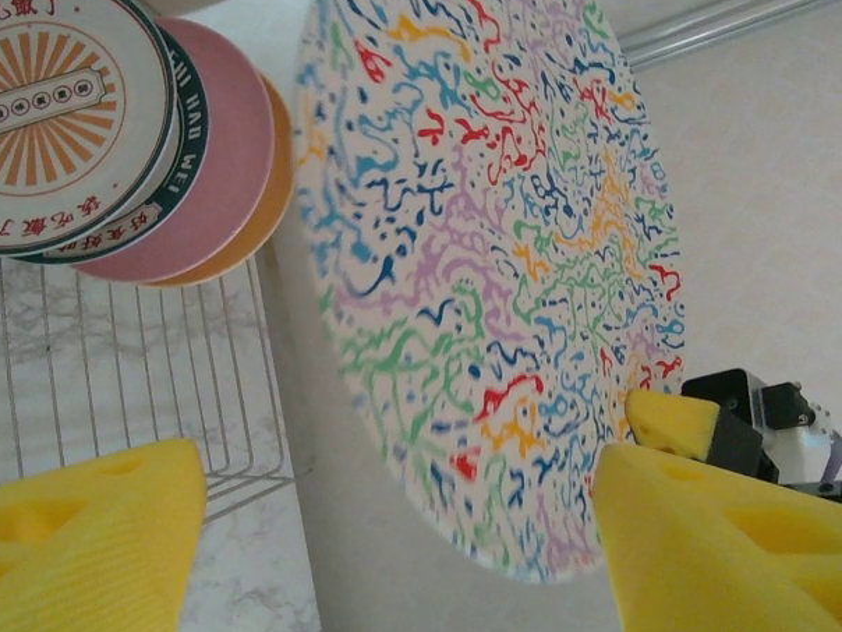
**Question:** If a curtain were drawn across the photo starting from the left edge, would the orange design be hidden before the centre is? Format: JSON
**Answer:** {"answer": "yes"}

**Question:** Pushed sideways the long way to the frame's border, which border does the orange design hit, right or left? Format: JSON
**Answer:** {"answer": "right"}

